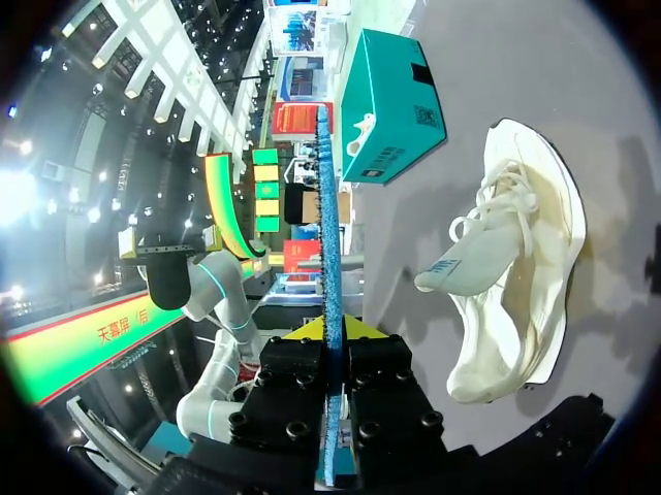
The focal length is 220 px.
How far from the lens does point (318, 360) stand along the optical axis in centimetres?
7.7

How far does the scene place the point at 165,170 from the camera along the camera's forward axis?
4596mm

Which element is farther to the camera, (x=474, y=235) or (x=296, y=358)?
(x=474, y=235)

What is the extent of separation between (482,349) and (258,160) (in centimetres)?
820.8

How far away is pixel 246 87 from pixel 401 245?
9435mm

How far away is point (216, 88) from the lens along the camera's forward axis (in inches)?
229.47

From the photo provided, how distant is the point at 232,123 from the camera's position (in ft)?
22.663

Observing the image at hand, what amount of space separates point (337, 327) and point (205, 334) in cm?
816.7

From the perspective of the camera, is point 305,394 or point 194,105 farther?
point 194,105

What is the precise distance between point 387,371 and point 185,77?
25.470 feet

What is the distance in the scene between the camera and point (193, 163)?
5.765 metres

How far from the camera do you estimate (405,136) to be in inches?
13.85

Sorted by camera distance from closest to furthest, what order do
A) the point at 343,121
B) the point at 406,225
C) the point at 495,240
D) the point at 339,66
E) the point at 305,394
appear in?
1. the point at 305,394
2. the point at 495,240
3. the point at 406,225
4. the point at 343,121
5. the point at 339,66

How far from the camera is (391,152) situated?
424 mm

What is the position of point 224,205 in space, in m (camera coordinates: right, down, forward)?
(-3.772, -1.070, 6.761)

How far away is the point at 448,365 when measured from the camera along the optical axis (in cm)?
30.9

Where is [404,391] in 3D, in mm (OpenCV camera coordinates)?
(25, 55, 61)

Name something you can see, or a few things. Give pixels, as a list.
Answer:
- insole [328,237]
- shoe [516,279]
